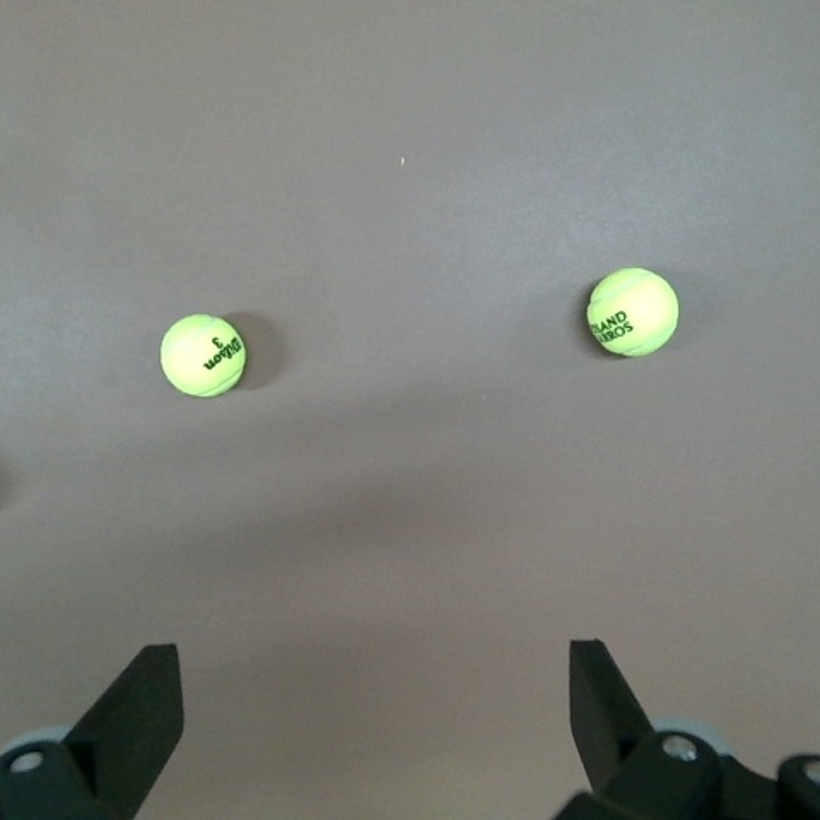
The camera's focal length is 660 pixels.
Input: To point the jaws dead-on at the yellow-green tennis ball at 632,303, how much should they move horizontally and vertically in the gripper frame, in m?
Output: right by 0.174 meters, up by 0.103 meters
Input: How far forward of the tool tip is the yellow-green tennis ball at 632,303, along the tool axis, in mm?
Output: 342 millimeters
